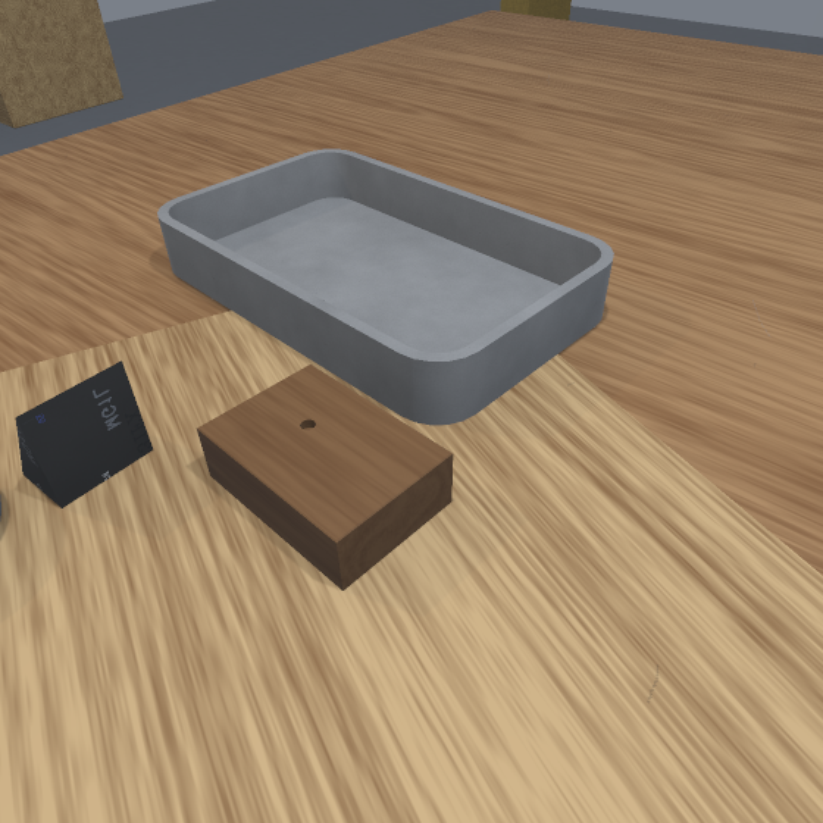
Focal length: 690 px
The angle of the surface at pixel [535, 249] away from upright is 0 deg.
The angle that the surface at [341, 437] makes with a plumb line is 90 deg.
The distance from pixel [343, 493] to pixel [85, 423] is 10.6 centimetres.
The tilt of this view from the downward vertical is 50 deg.
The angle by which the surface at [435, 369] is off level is 89 deg.
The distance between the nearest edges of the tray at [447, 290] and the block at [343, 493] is 2.3 centimetres.
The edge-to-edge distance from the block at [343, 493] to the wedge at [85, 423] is 3.2 centimetres.
